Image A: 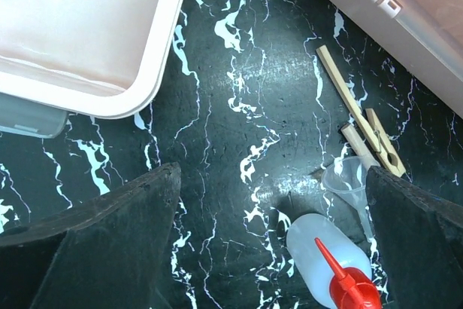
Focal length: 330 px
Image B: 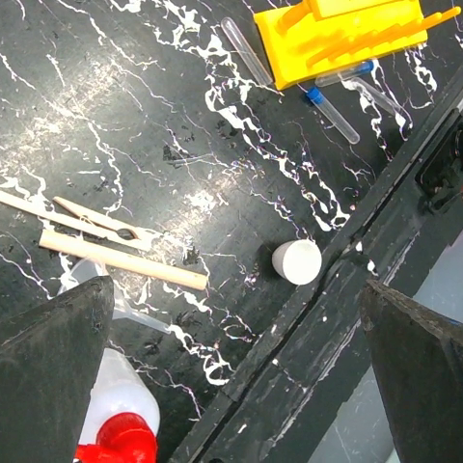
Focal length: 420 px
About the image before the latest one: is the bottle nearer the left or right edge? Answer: Right
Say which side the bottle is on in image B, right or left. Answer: Left
